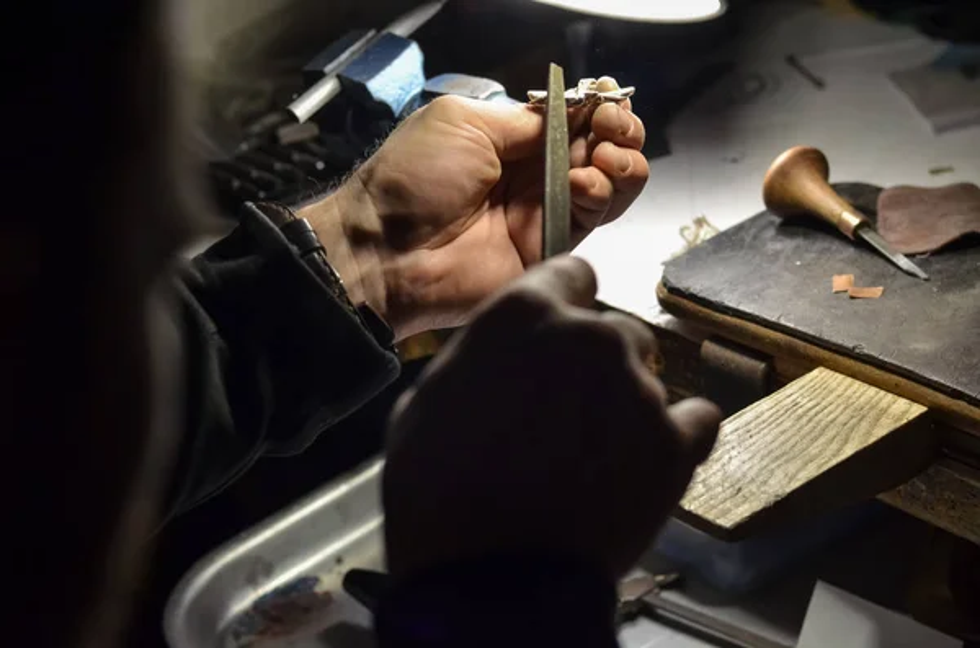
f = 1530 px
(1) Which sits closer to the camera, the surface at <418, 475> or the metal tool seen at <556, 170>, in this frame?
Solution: The surface at <418, 475> is closest.
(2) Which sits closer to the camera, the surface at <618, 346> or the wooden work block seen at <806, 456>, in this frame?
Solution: The surface at <618, 346> is closest.
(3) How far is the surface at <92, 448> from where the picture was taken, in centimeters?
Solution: I'd estimate 51 cm.
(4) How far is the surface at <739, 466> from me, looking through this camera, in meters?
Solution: 0.73 m, roughly.
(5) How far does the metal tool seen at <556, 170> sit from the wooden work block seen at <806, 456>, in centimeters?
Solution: 19 cm or so.
